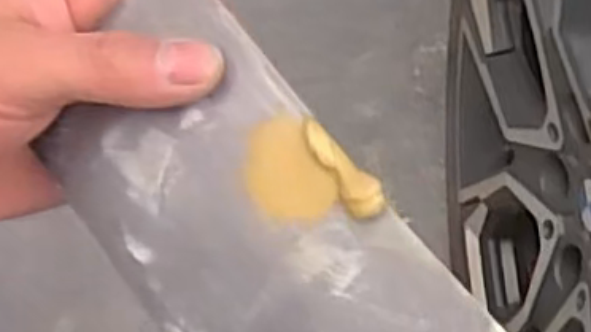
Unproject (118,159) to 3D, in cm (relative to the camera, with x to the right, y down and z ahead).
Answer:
(-5.0, -0.2, 28.3)

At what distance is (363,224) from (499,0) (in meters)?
0.539

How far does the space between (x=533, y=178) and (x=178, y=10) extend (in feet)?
1.460

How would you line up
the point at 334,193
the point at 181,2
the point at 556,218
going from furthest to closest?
the point at 556,218 > the point at 181,2 > the point at 334,193

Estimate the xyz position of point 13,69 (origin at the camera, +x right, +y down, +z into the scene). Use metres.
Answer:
(-0.074, -0.025, 0.261)

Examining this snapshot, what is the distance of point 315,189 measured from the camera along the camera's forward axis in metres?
0.253

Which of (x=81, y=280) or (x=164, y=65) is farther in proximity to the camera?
(x=81, y=280)

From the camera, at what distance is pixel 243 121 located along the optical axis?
0.872 ft

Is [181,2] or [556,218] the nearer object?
[181,2]

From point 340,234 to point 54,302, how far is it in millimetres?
718

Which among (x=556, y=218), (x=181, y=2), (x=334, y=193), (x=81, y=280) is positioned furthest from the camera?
(x=81, y=280)

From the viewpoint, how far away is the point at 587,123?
1.854ft

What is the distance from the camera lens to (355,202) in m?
0.243

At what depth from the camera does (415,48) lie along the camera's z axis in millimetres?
1081

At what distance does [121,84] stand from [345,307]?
84 mm

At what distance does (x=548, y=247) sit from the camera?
660mm

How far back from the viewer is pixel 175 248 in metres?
0.273

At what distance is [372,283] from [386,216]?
0.017 meters

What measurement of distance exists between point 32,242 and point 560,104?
0.523 metres

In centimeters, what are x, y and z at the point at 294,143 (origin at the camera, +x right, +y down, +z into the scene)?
(0.0, -0.6, 25.6)

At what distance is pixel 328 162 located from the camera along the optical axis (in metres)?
0.251

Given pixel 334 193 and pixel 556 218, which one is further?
pixel 556 218

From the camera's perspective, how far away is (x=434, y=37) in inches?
42.06
